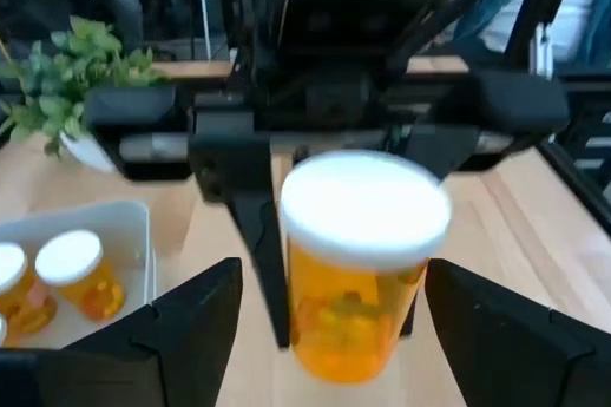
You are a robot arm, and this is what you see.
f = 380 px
To fit around the white cap at column 367, row 207, the fingers should spread 4.3 cm.
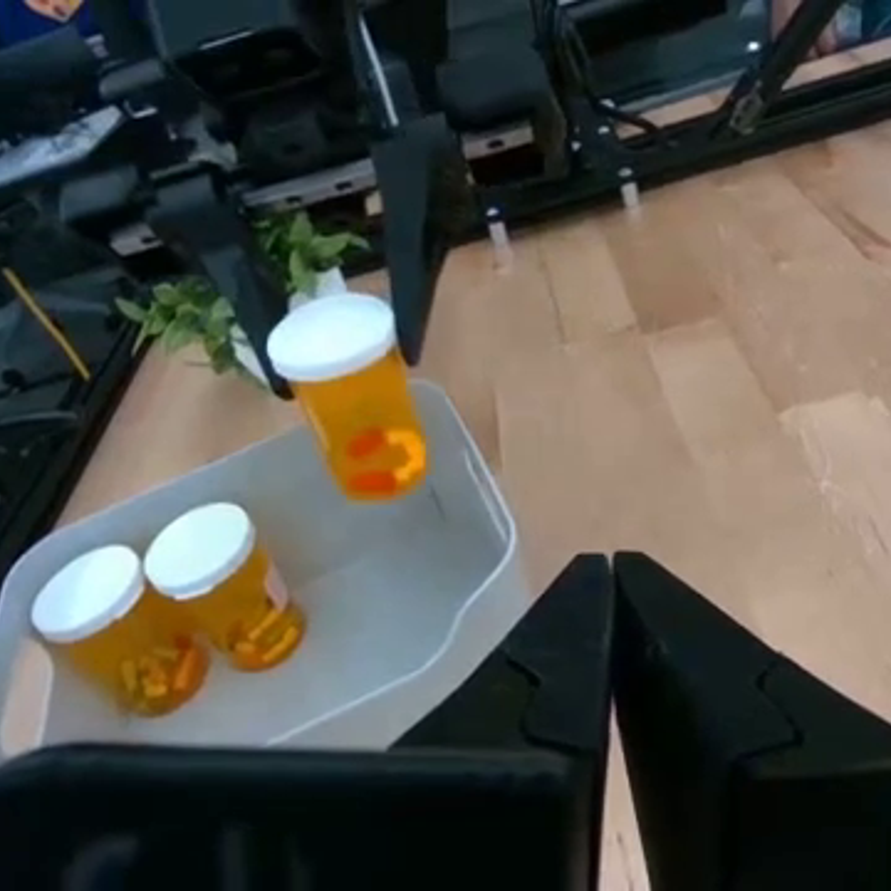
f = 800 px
To fit around the cap at column 199, row 553, the fingers should spread 4.6 cm.
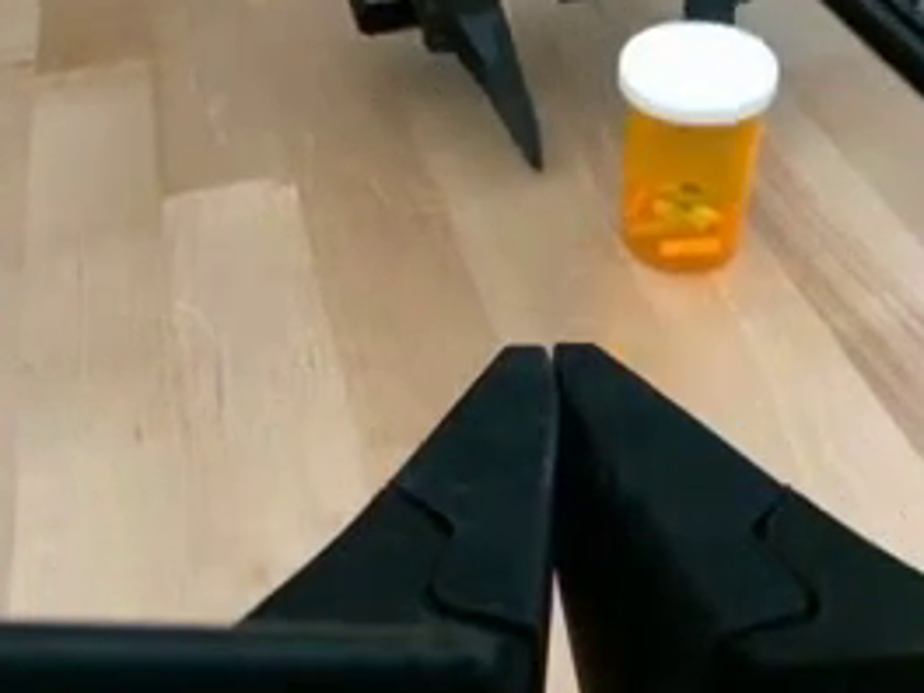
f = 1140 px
To fit around the pill bottle at column 698, row 68, the fingers should spread 3.9 cm.
